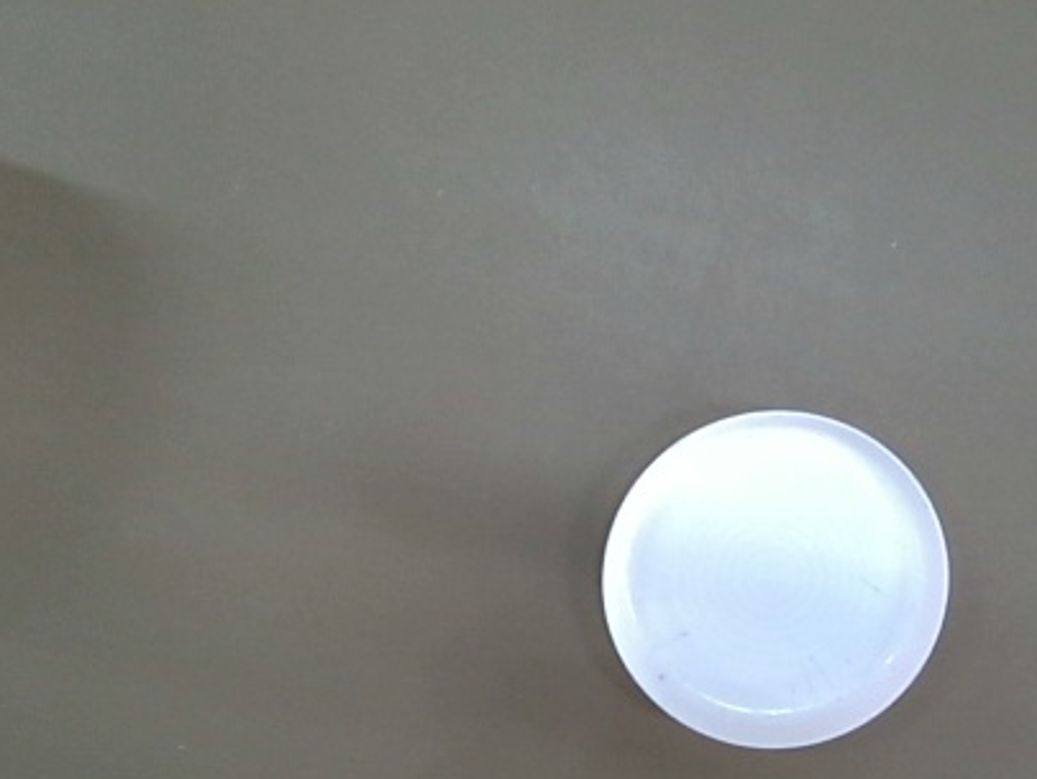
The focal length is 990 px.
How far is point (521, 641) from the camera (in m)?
0.562
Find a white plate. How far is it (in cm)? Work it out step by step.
Pixel: (774, 582)
Edges: (602, 579), (946, 579)
Span in pixels = 946 - 602 = 344 px
Actual span ≈ 18.7 cm
Depth = focal length × actual span / span in pixels = 990 × 18.7 / 344 = 53.8 cm
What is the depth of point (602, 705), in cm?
56.6
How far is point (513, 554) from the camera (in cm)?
55.5
